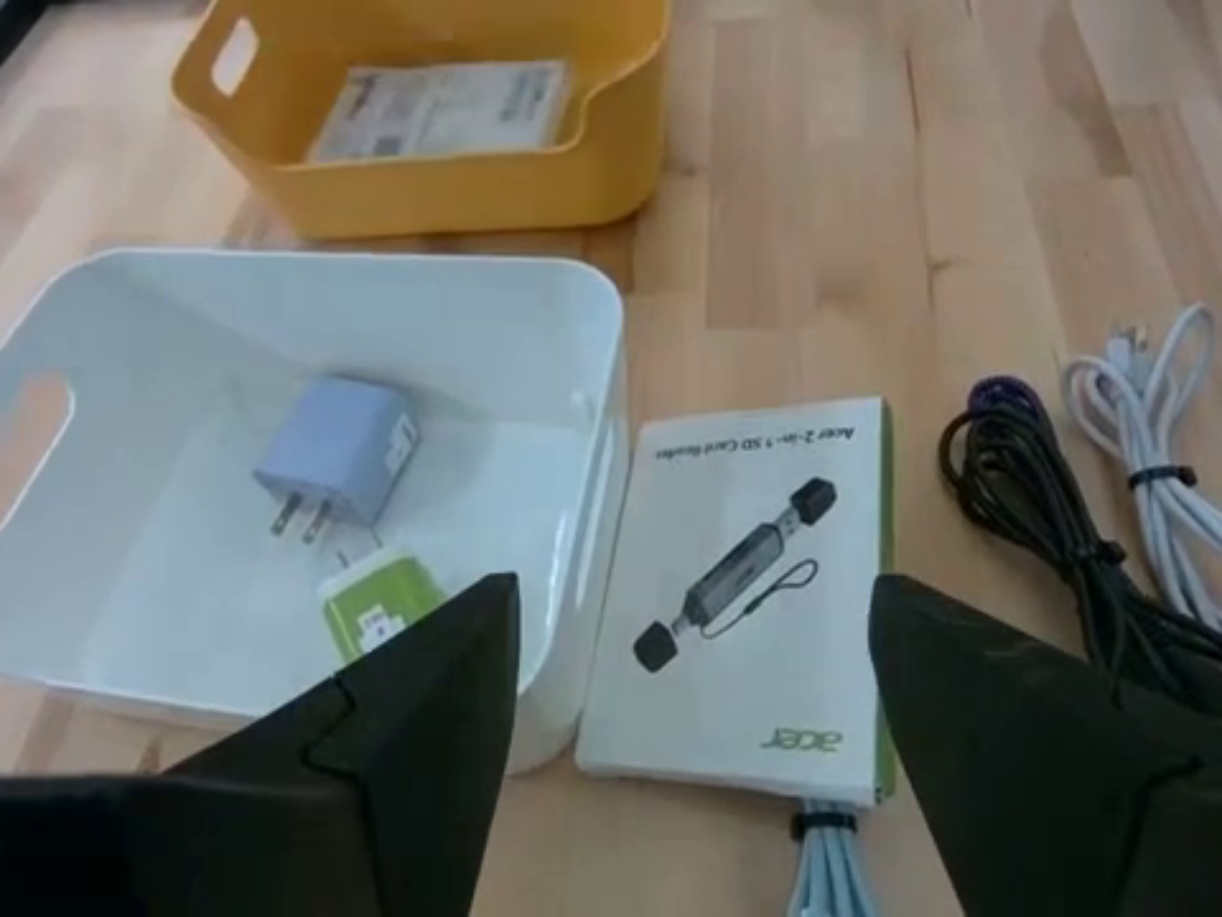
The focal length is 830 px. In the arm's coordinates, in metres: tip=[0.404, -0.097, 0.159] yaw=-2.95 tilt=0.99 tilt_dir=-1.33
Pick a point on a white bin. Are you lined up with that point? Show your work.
White bin: pixel (136, 304)
Spot straight below the gripper: (700, 860)
Offset right in the image ~ -0.188 m
Offset up in the image ~ 0.166 m
Image right, in the arm's axes = (cos(yaw), sin(yaw)) = (cos(-2.95), sin(-2.95)) = (-0.982, -0.190)
Image up, in the arm's axes = (-sin(yaw), cos(yaw)) = (0.190, -0.982)
Move = offset right * image right + offset up * image up = -0.188 * (-0.982, -0.190) + 0.166 * (0.190, -0.982) = (0.216, -0.127) m
New position = tip + move = (0.404, -0.097) + (0.216, -0.127) = (0.620, -0.224) m
Distance to move = sqrt(0.216**2 + (-0.127)**2) = 0.251 m
Lined up (within 0.02 m)? 0.251 >= 0.02, so no
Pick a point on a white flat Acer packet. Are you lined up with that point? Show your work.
White flat Acer packet: pixel (742, 604)
Spot straight below the gripper: (700, 860)
Offset right in the image ~ 0.015 m
Offset up in the image ~ 0.061 m
Image right, in the arm's axes = (cos(yaw), sin(yaw)) = (cos(-2.95), sin(-2.95)) = (-0.982, -0.190)
Image up, in the arm's axes = (-sin(yaw), cos(yaw)) = (0.190, -0.982)
Move = offset right * image right + offset up * image up = 0.015 * (-0.982, -0.190) + 0.061 * (0.190, -0.982) = (-0.003, -0.063) m
New position = tip + move = (0.404, -0.097) + (-0.003, -0.063) = (0.401, -0.160) m
Distance to move = sqrt((-0.003)**2 + (-0.063)**2) = 0.063 m
Lined up (within 0.02 m)? 0.063 >= 0.02, so no
